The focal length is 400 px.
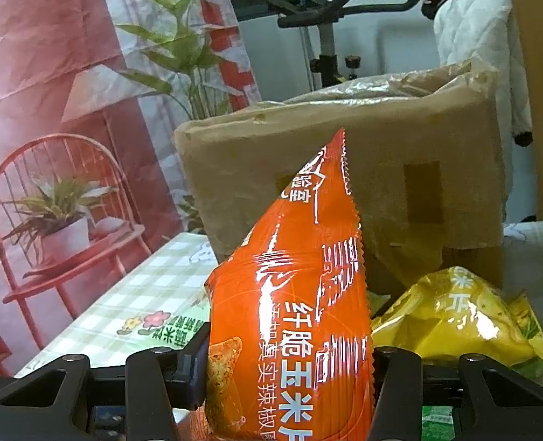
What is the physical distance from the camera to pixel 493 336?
0.679 feet

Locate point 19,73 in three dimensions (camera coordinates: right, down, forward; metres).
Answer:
(-0.685, -0.409, 0.894)

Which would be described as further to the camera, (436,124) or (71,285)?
(71,285)

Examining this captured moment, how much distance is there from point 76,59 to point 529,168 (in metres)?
1.23

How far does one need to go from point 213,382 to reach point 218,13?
1319 mm

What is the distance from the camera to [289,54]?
160.9cm

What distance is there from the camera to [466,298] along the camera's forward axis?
0.24 meters

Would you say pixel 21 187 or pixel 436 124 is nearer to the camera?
pixel 436 124

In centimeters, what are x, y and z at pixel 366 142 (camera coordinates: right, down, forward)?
(7.5, -6.2, 31.2)

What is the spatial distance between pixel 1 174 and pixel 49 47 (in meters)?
0.38

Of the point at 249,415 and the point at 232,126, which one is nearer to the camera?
the point at 249,415

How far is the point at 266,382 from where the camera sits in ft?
0.29

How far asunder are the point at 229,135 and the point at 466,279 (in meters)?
0.24

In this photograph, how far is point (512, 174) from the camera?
2.810 feet

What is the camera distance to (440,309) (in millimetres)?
247

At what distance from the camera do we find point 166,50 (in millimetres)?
1129

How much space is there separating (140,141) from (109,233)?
0.29 m

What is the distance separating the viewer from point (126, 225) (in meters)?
1.16

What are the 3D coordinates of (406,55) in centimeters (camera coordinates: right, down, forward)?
(50.8, -63.1, 138.5)

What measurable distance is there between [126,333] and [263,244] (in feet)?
1.63

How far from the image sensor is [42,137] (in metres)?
0.97

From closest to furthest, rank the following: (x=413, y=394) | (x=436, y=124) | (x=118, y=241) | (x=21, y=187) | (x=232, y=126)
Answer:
(x=413, y=394), (x=436, y=124), (x=232, y=126), (x=21, y=187), (x=118, y=241)

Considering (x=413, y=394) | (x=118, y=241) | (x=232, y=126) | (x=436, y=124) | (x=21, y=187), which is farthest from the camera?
(x=118, y=241)
